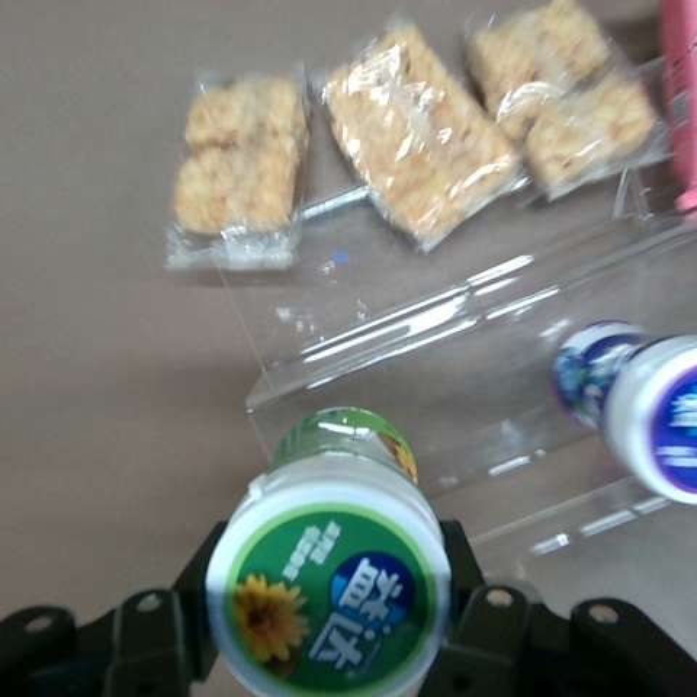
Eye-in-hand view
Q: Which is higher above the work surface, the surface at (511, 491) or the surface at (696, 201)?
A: The surface at (696, 201)
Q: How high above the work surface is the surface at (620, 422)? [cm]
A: 16.0 centimeters
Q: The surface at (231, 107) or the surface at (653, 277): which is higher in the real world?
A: The surface at (653, 277)
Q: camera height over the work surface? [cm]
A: 34.0 centimeters
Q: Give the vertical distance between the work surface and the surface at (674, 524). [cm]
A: 13.3 centimeters
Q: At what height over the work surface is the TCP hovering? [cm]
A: 19.3 centimeters
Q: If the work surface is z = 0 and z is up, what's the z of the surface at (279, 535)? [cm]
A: 22.9 centimeters
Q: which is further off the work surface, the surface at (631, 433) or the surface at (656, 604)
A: The surface at (631, 433)
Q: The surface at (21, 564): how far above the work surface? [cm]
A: 0.0 centimeters
